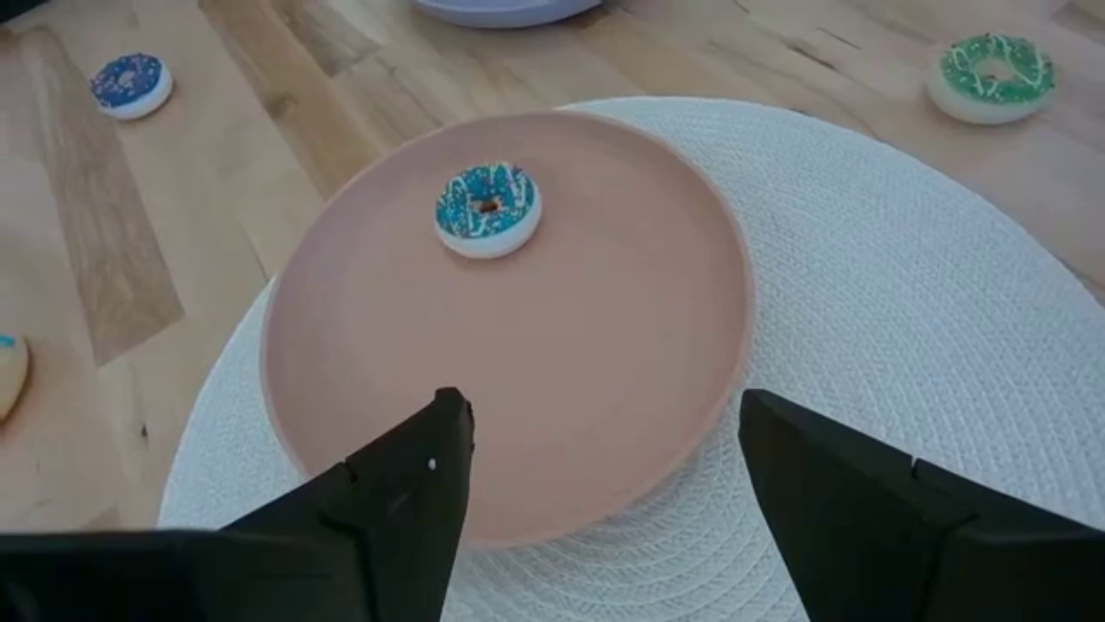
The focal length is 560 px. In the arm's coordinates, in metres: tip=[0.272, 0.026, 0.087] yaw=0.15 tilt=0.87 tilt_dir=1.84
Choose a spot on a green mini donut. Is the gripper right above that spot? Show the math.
Green mini donut: pixel (991, 73)
Spot straight below the gripper: (617, 494)
Error right in the picture ~ 0.179 m
Error up in the picture ~ 0.183 m
Picture right, in the arm's axes = (cos(yaw), sin(yaw)) = (cos(0.15), sin(0.15)) = (0.989, 0.149)
Picture up, in the arm's axes = (-sin(yaw), cos(yaw)) = (-0.149, 0.989)
Move = error right * picture right + error up * picture up = 0.179 * (0.989, 0.149) + 0.183 * (-0.149, 0.989) = (0.150, 0.208) m
Goal = tip + move = (0.272, 0.026) + (0.150, 0.208) = (0.422, 0.234) m
Length of the move = sqrt(0.150**2 + 0.208**2) = 0.256 m
Lined up (within 0.02 m)? 0.256 >= 0.02, so no
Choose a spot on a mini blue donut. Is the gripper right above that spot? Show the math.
Mini blue donut: pixel (487, 206)
Spot straight below the gripper: (617, 494)
Error right in the picture ~ -0.051 m
Error up in the picture ~ 0.126 m
Picture right, in the arm's axes = (cos(yaw), sin(yaw)) = (cos(0.15), sin(0.15)) = (0.989, 0.149)
Picture up, in the arm's axes = (-sin(yaw), cos(yaw)) = (-0.149, 0.989)
Move = error right * picture right + error up * picture up = -0.051 * (0.989, 0.149) + 0.126 * (-0.149, 0.989) = (-0.069, 0.117) m
Goal = tip + move = (0.272, 0.026) + (-0.069, 0.117) = (0.203, 0.143) m
Length of the move = sqrt((-0.069)**2 + 0.117**2) = 0.136 m
Lined up (within 0.02 m)? 0.136 >= 0.02, so no
